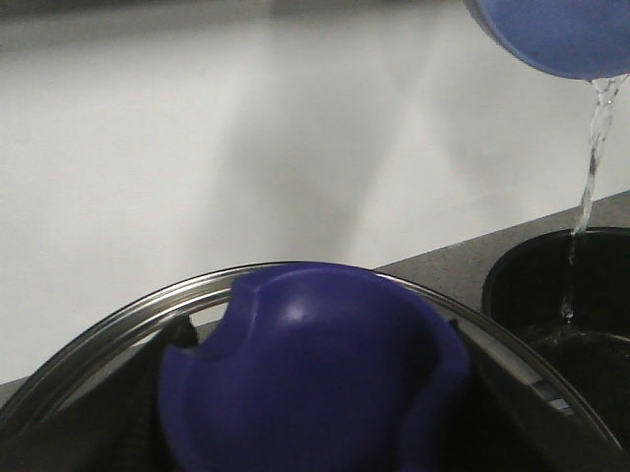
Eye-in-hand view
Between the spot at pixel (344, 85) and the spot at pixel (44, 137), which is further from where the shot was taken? The spot at pixel (344, 85)
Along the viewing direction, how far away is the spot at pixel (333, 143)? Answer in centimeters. 42.3 centimeters
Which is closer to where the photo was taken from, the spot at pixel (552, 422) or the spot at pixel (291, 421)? The spot at pixel (552, 422)
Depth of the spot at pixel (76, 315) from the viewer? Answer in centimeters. 41.5 centimeters
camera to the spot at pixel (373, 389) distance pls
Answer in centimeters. 9.9 centimeters
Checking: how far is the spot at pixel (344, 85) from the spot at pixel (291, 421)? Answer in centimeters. 34.1 centimeters
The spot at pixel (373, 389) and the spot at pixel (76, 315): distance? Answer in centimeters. 38.5 centimeters
